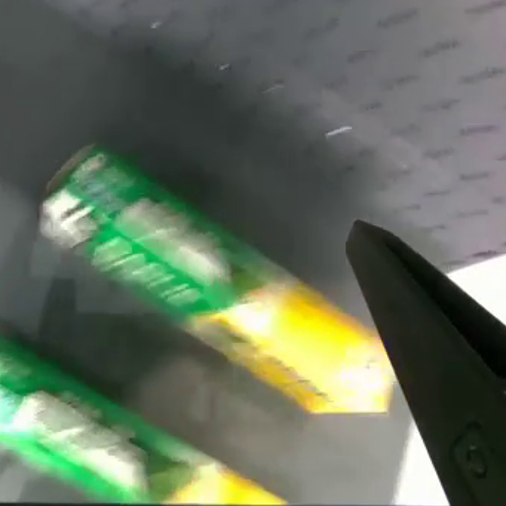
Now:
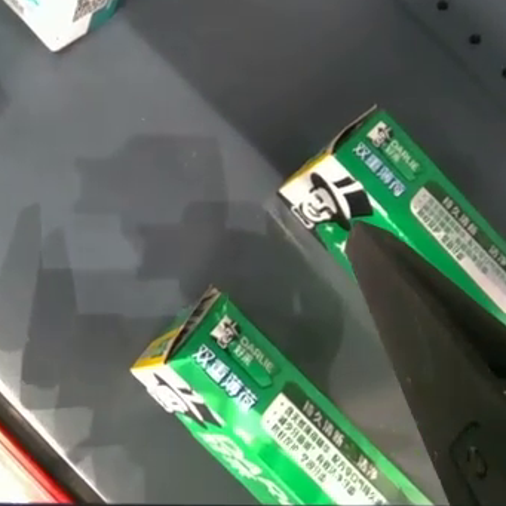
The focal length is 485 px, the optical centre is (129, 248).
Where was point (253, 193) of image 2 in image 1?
[31, 231]
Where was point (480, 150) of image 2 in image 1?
[222, 149]
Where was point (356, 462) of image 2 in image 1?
[116, 431]
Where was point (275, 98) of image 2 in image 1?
[37, 147]
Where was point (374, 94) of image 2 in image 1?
[123, 124]
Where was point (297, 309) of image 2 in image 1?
[88, 318]
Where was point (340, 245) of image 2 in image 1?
[107, 256]
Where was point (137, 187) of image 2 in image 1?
out of view
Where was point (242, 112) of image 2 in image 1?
[9, 165]
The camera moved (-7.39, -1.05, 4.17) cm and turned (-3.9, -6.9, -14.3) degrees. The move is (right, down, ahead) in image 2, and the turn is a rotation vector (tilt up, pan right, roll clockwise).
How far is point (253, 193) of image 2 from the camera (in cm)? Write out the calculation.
In image 1: (31, 231)
Lens distortion: small
Corrected for the turn = (31, 231) rotated by (3.9, 6.9, 14.3) degrees = (101, 182)
Shift in x = 101 - 253 = -152 px
Pixels from centre = 101 - 129 = -28 px
Depth = (focal length * move right - pixels from centre * move ahead) / shift = (485 * (-7.39) - (-28) * 4.17) / (-152) = (-3584.15 - (-116.76)) / (-152) = -3467.39 / (-152) = 22.8 cm
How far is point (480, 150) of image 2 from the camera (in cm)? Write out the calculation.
In image 1: (222, 149)
Lens distortion: small
Corrected for the turn = (222, 149) rotated by (3.9, 6.9, 14.3) degrees = (313, 145)
Shift in x = 313 - 480 = -167 px
Pixels from centre = 313 - 129 = 184 px
Depth = (focal length * move right - pixels from centre * move ahead) / shift = (485 * (-7.39) - 184 * 4.17) / (-167) = (-3584.15 - 767.28) / (-167) = -4351.43 / (-167) = 26.1 cm
